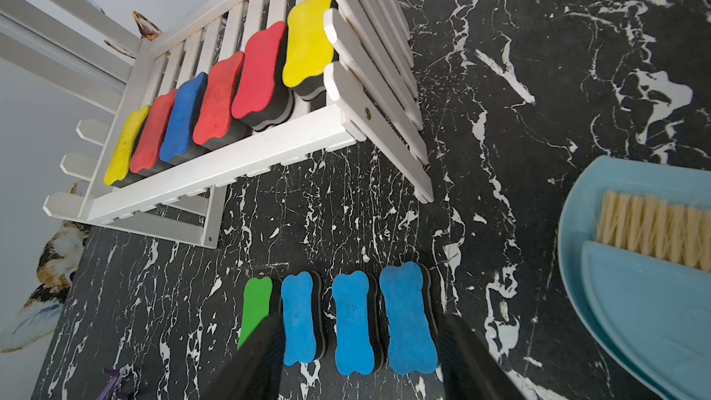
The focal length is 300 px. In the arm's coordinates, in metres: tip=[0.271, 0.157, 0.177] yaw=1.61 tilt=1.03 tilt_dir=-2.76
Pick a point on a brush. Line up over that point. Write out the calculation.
Brush: pixel (704, 245)
Going straight down, the gripper lands at: (471, 327)
Error right in the picture ≈ 0.139 m
Error up in the picture ≈ 0.042 m
Picture right, in the arm's axes = (cos(yaw), sin(yaw)) = (cos(1.61), sin(1.61)) = (-0.039, 0.999)
Picture up, in the arm's axes = (-sin(yaw), cos(yaw)) = (-0.999, -0.039)
Move = error right × picture right + error up × picture up = 0.139 × (-0.039, 0.999) + 0.042 × (-0.999, -0.039) = (-0.047, 0.137) m
Goal = tip + move = (0.271, 0.157) + (-0.047, 0.137) = (0.224, 0.294) m
Length of the move = √((-0.047)² + 0.137²) = 0.145 m
Already lined up (within 0.02 m)? 0.145 ≥ 0.02, so no
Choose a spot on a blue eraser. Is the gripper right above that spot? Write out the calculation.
Blue eraser: pixel (412, 353)
Going straight down, the gripper lands at: (471, 327)
Error right in the picture ≈ -0.041 m
Error up in the picture ≈ -0.015 m
Picture right, in the arm's axes = (cos(yaw), sin(yaw)) = (cos(1.61), sin(1.61)) = (-0.039, 0.999)
Picture up, in the arm's axes = (-sin(yaw), cos(yaw)) = (-0.999, -0.039)
Move = error right × picture right + error up × picture up = -0.041 × (-0.039, 0.999) + (-0.015) × (-0.999, -0.039) = (0.017, -0.040) m
Goal = tip + move = (0.271, 0.157) + (0.017, -0.040) = (0.288, 0.117) m
Length of the move = √(0.017² + (-0.040)²) = 0.043 m
Lined up (within 0.02 m)? 0.043 ≥ 0.02, so no
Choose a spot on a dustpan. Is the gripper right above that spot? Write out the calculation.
Dustpan: pixel (707, 334)
Going straight down, the gripper lands at: (471, 327)
Error right in the picture ≈ 0.123 m
Error up in the picture ≈ -0.001 m
Picture right, in the arm's axes = (cos(yaw), sin(yaw)) = (cos(1.61), sin(1.61)) = (-0.039, 0.999)
Picture up, in the arm's axes = (-sin(yaw), cos(yaw)) = (-0.999, -0.039)
Move = error right × picture right + error up × picture up = 0.123 × (-0.039, 0.999) + (-0.001) × (-0.999, -0.039) = (-0.004, 0.123) m
Goal = tip + move = (0.271, 0.157) + (-0.004, 0.123) = (0.267, 0.280) m
Length of the move = √((-0.004)² + 0.123²) = 0.123 m
Lined up (within 0.02 m)? 0.123 ≥ 0.02, so no
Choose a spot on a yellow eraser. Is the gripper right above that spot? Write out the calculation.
Yellow eraser: pixel (117, 170)
Going straight down, the gripper lands at: (471, 327)
Error right in the picture ≈ -0.249 m
Error up in the picture ≈ 0.110 m
Picture right, in the arm's axes = (cos(yaw), sin(yaw)) = (cos(1.61), sin(1.61)) = (-0.039, 0.999)
Picture up, in the arm's axes = (-sin(yaw), cos(yaw)) = (-0.999, -0.039)
Move = error right × picture right + error up × picture up = -0.249 × (-0.039, 0.999) + 0.110 × (-0.999, -0.039) = (-0.100, -0.253) m
Goal = tip + move = (0.271, 0.157) + (-0.100, -0.253) = (0.171, -0.096) m
Length of the move = √((-0.100)² + (-0.253)²) = 0.272 m
Lined up (within 0.02 m)? 0.272 ≥ 0.02, so no
